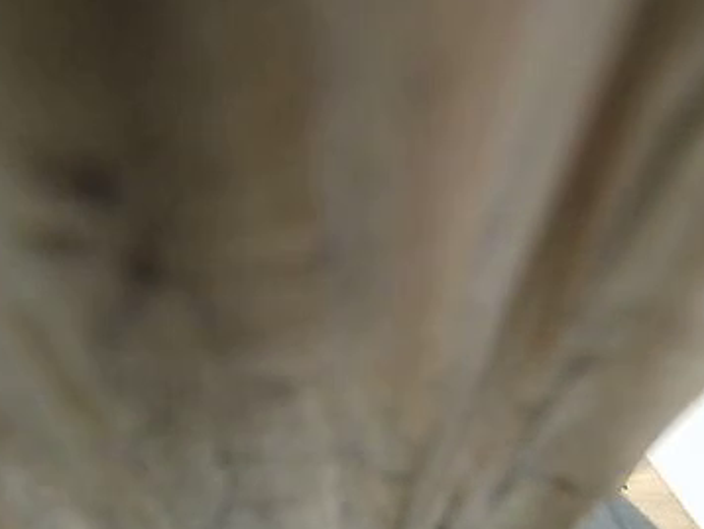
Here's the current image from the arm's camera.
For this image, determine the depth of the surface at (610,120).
Around 90 millimetres.
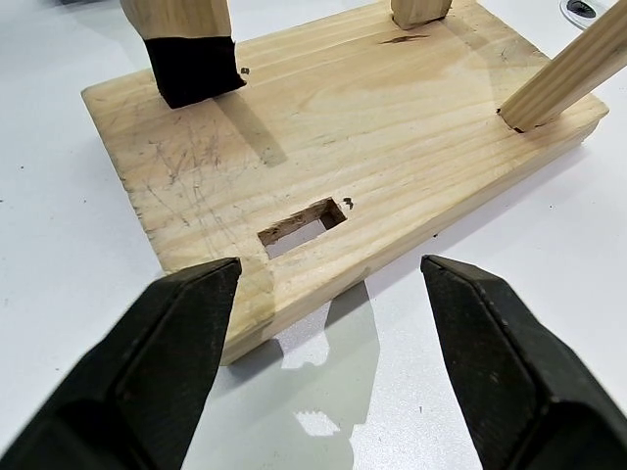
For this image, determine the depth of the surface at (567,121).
Around 176 millimetres.
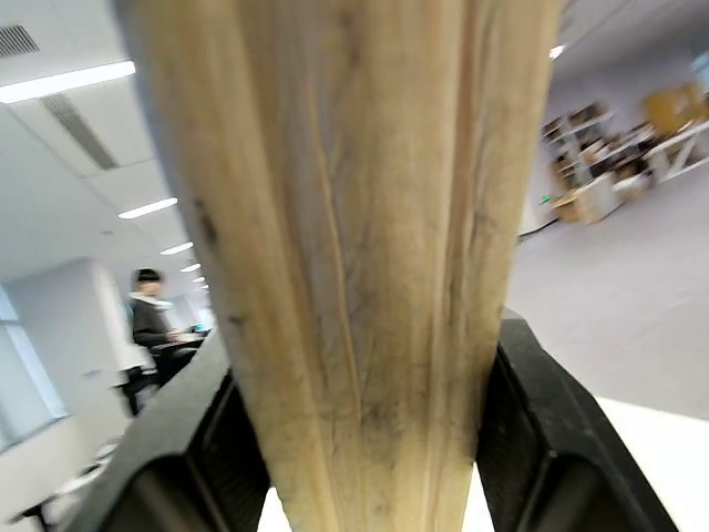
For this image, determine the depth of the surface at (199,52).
Around 40 millimetres.
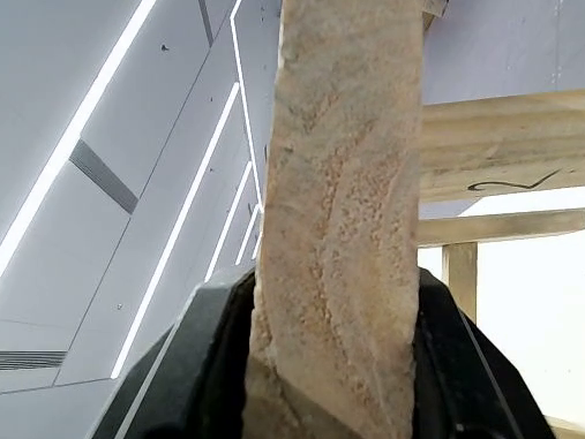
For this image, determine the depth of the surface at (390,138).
Around 71 millimetres.
